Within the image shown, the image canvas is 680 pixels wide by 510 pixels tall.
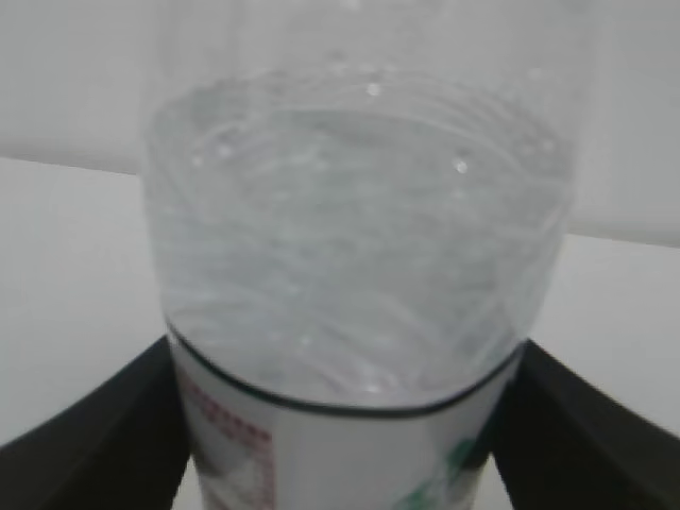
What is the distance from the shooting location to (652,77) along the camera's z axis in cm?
28.6

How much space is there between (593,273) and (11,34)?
0.391 metres

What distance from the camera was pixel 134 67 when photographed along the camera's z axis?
341 millimetres

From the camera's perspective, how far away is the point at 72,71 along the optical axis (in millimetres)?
350

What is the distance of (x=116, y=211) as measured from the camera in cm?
32.9

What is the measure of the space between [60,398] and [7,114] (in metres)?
0.261

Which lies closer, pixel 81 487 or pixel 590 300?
pixel 81 487

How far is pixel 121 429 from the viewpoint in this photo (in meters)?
0.075

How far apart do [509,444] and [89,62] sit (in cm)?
35.1

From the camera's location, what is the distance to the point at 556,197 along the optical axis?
1.107 feet

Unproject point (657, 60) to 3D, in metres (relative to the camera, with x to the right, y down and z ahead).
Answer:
(0.168, -0.094, 0.281)

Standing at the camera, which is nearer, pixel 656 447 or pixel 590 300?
pixel 656 447

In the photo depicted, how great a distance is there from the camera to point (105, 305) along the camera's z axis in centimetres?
25.9

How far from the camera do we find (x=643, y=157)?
0.312m

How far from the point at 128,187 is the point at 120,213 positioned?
32 mm

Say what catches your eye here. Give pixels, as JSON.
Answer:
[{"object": "bottle", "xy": [361, 287]}]

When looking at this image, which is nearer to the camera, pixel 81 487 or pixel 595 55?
pixel 81 487

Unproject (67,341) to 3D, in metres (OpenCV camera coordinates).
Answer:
(-0.125, 0.048, 0.239)
